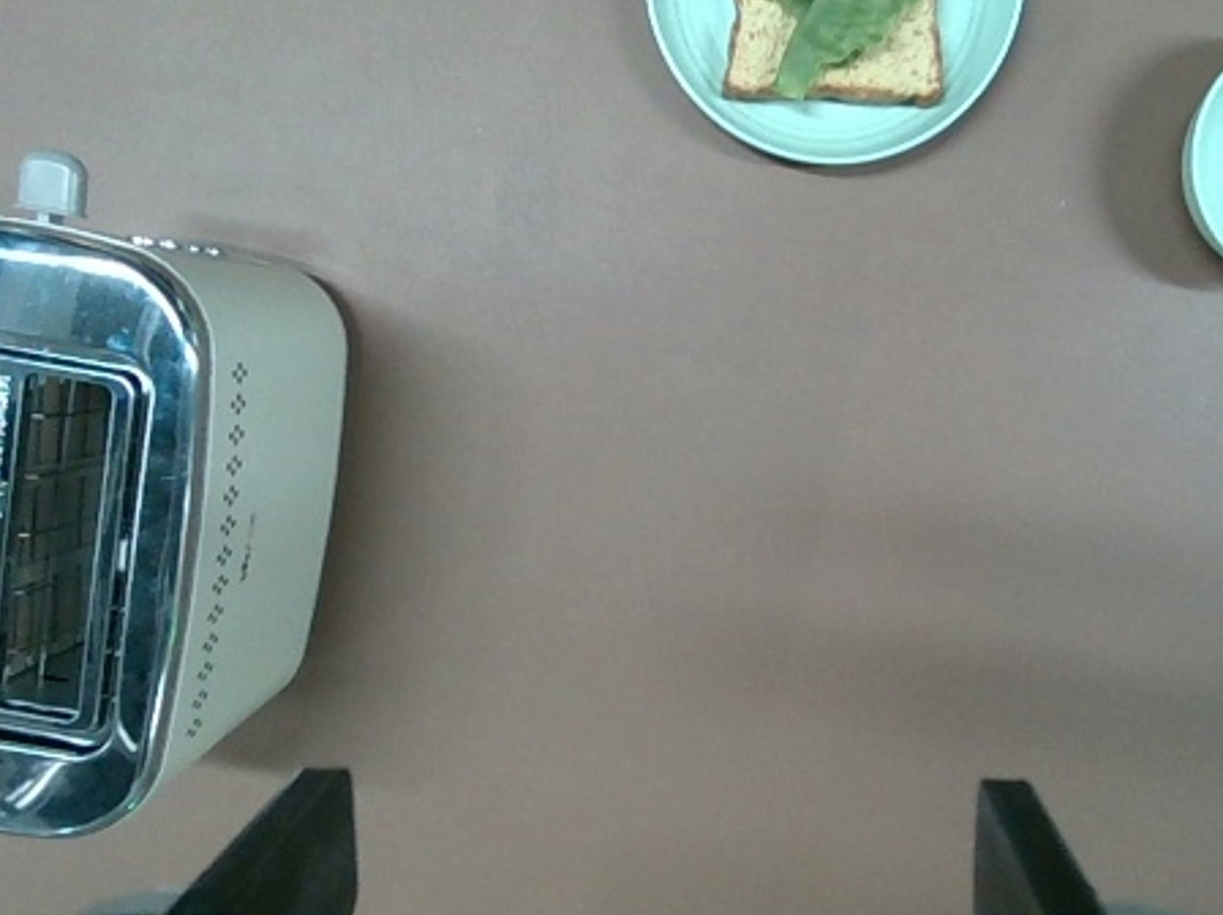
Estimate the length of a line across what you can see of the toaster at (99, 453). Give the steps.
Physical span ≈ 24.9 cm
Edge pixels: (99, 232), (99, 826)
Apparent span = 826 - 232 = 594 px
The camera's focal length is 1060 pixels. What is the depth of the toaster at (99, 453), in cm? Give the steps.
Depth = focal length * physical span / apparent span = 1060 * 24.9 / 594 = 44.4 cm
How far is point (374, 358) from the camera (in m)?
0.591
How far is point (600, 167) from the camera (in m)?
0.581
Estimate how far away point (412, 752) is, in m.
0.614
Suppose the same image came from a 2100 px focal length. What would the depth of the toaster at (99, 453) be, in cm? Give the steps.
Depth = focal length * physical span / apparent span = 2100 * 24.9 / 594 = 88.0 cm
